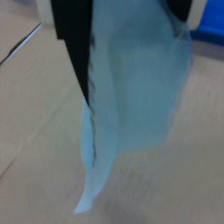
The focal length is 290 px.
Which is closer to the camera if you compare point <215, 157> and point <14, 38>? Point <215, 157>.
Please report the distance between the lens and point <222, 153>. 216 mm.
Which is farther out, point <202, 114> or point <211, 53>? Point <211, 53>.
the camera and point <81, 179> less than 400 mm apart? Yes.
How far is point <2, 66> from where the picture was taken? 281 mm.
